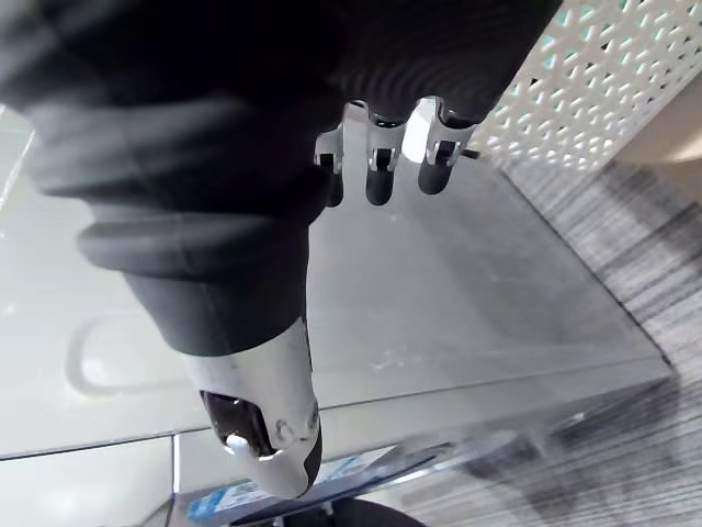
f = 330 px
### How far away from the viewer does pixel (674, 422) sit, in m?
0.495 m.

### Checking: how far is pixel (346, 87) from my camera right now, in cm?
7.1 cm.

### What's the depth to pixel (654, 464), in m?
0.515 m.

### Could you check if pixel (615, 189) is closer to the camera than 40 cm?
Nope.

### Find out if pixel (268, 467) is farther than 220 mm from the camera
Nope.

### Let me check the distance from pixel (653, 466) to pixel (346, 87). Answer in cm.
75.2 cm.

